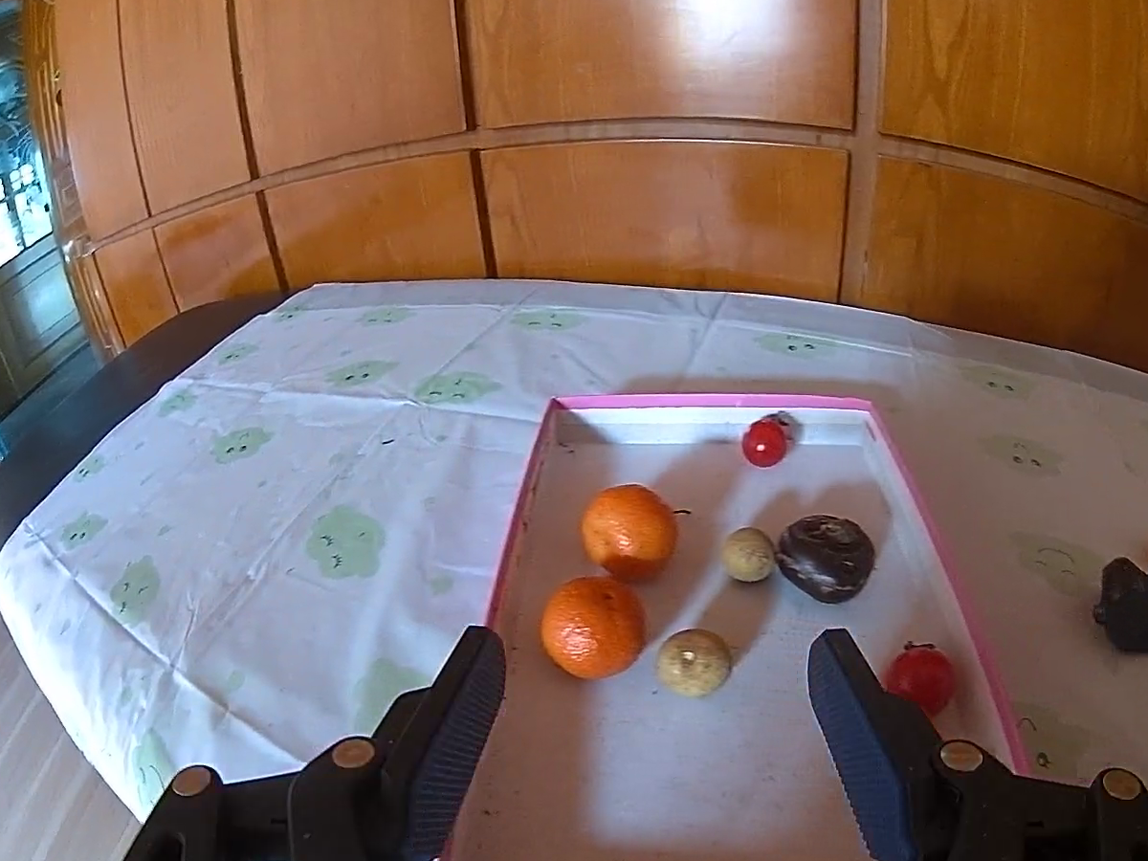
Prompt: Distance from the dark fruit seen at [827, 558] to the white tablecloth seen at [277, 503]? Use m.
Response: approx 0.320 meters

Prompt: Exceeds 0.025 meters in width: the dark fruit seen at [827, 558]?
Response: yep

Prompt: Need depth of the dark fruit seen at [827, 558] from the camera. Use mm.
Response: It's about 237 millimeters away.

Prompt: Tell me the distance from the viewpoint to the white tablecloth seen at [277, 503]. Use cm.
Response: 31.6 centimeters from the camera.

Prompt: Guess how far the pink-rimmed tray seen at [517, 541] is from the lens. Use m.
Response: About 0.249 meters.

